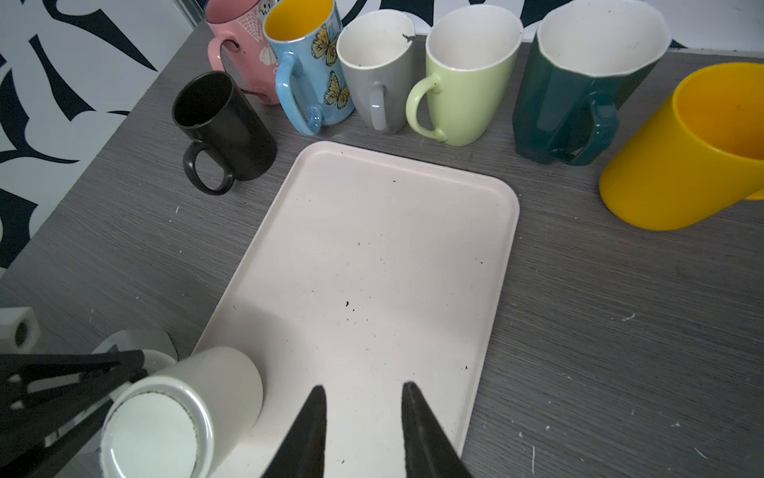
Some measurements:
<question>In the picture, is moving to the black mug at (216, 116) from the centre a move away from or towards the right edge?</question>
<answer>Away from</answer>
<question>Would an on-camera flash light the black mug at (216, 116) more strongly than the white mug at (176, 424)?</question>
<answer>No</answer>
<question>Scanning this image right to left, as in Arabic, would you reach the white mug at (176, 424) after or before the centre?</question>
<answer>After</answer>
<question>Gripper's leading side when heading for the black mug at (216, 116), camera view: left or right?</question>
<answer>Left</answer>
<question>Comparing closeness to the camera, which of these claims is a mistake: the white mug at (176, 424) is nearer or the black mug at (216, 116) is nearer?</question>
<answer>The black mug is nearer</answer>
